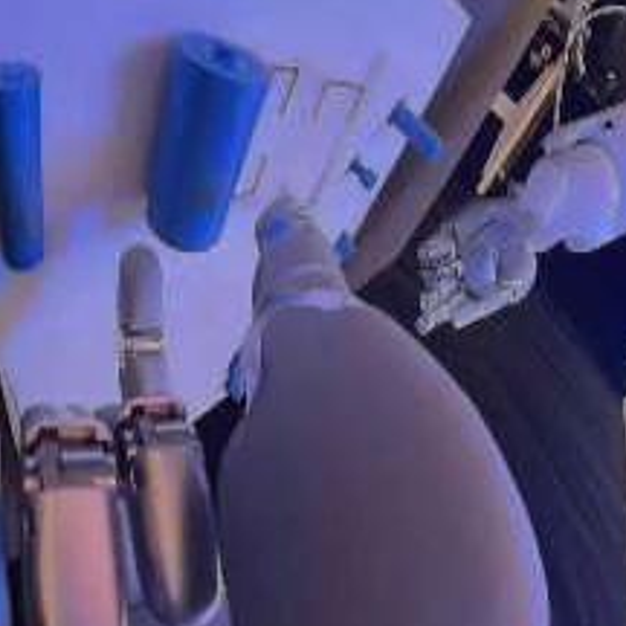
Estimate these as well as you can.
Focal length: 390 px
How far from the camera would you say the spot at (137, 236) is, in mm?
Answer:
Approx. 159 millimetres.
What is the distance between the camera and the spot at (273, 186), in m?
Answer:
Approx. 0.203 metres.
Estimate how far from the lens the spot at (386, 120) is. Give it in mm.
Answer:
Approx. 291 millimetres.
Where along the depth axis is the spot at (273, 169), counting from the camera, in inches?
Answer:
Approx. 7.7 inches.
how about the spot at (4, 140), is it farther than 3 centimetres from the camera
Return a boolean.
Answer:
True
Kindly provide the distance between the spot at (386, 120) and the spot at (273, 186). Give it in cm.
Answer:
Approx. 13.4 centimetres.
